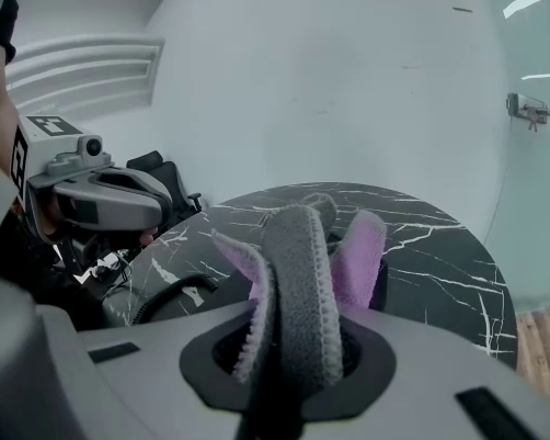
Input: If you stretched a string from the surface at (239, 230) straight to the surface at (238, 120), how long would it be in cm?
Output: approximately 78.6 cm
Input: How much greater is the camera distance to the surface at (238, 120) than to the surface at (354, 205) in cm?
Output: approximately 48.2 cm
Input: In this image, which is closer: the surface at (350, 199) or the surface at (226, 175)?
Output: the surface at (350, 199)
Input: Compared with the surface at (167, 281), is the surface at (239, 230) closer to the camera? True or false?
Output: false
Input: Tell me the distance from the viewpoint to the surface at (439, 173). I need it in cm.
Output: approximately 45.4 cm
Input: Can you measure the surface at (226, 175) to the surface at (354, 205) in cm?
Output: approximately 95.6 cm
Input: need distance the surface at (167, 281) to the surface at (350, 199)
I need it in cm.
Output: approximately 48.8 cm
